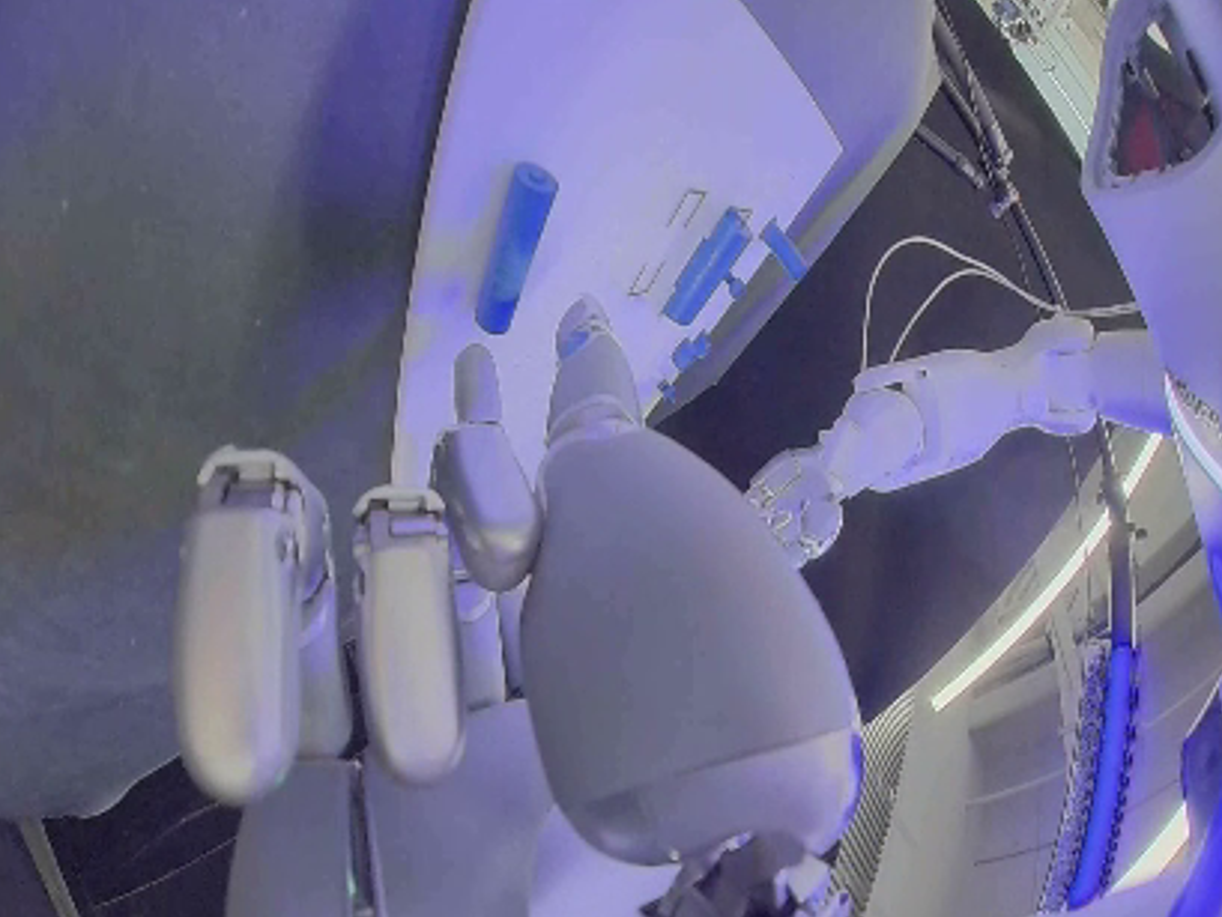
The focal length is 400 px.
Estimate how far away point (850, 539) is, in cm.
88.0
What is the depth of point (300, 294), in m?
0.092
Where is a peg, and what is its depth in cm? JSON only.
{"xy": [512, 240], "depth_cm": 11.4}
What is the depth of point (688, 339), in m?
0.357
